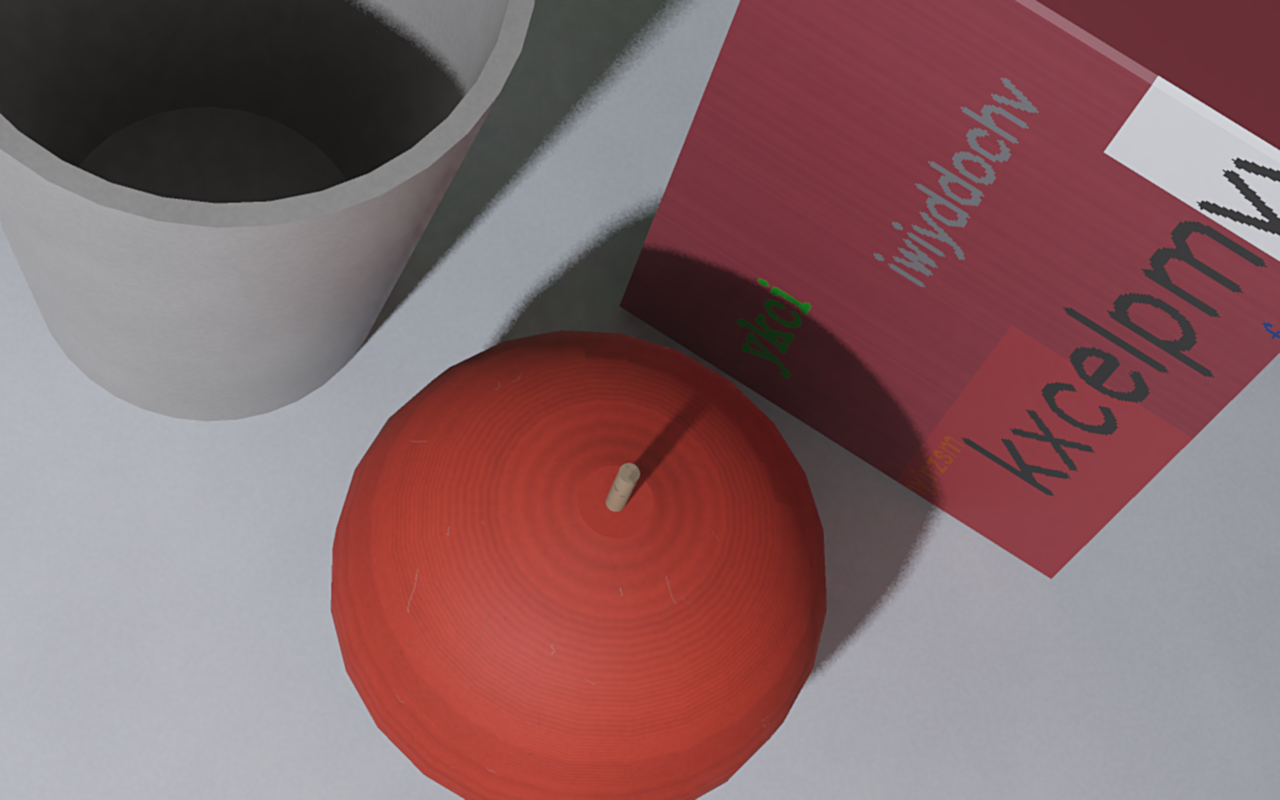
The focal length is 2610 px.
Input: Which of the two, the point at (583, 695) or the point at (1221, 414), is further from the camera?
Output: the point at (1221, 414)
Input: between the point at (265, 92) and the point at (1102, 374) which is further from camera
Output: the point at (265, 92)
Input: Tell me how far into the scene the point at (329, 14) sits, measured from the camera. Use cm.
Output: approx. 36.5 centimetres
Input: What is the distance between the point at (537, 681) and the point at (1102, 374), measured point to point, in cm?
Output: approx. 8.3 centimetres
